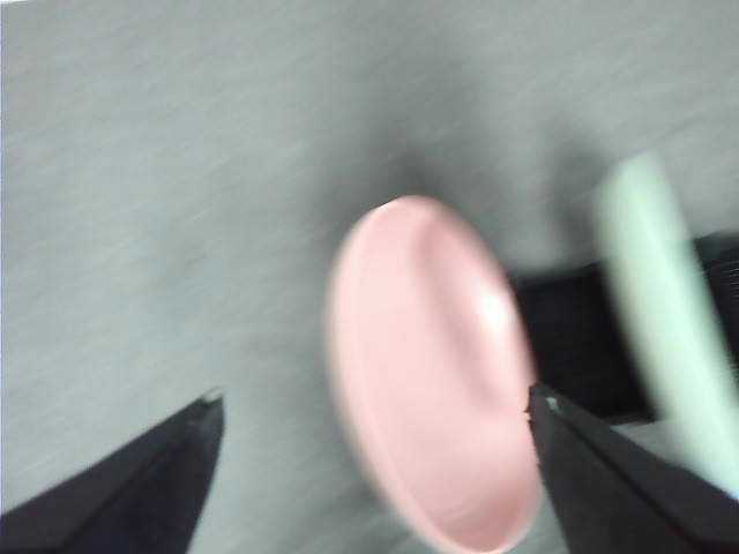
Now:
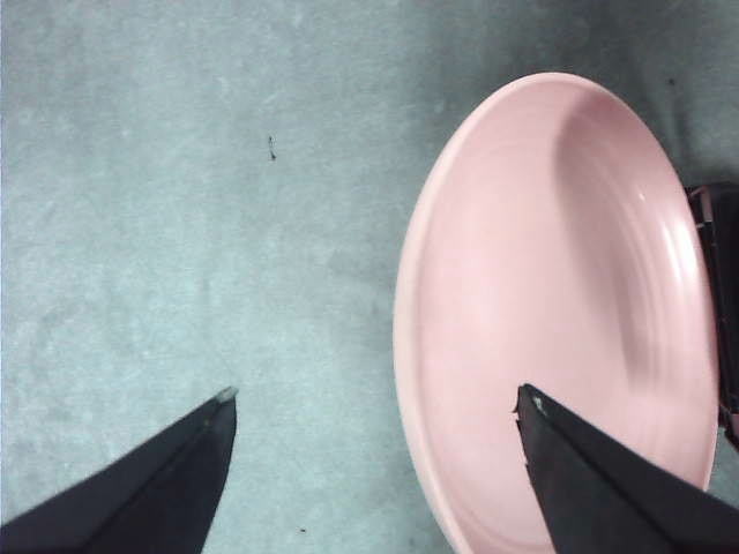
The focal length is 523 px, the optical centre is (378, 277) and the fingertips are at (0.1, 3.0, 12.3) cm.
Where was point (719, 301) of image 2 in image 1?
[534, 342]
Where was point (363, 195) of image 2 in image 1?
[276, 287]
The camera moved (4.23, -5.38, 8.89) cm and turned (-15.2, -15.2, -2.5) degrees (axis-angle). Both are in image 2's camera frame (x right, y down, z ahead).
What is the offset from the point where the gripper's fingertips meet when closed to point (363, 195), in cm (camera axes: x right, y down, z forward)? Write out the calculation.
In image 1: (276, 287)
Lens distortion: small
With the camera's turn undone = (276, 287) rotated by (15.2, 15.2, 2.5) degrees = (419, 144)
Parallax in x = 419 - 363 = 56 px
Pixels from centre = 419 - 378 = 41 px
Depth = (focal length * move right - pixels from centre * move ahead) / parallax = (523 * 4.23 - 41 * 8.89) / 56 = (2212.29 - 364.49) / 56 = 1847.8 / 56 = 33.0 cm
Right of the camera = (x - centre x) * depth / focal length = (363 - 378) * 33.0 / 523 = -0.9 cm
Down from the camera = (y - centre y) * depth / focal length = (195 - 277) * 33.0 / 523 = -5.2 cm
From the fingertips = (right, down, depth) - fingertips = (-0.9, -5.2, 33.0) - (0.1, 3.0, 12.3) = (-1.0, -8.2, 20.7) cm
Would closing now pinch that exact spot? no
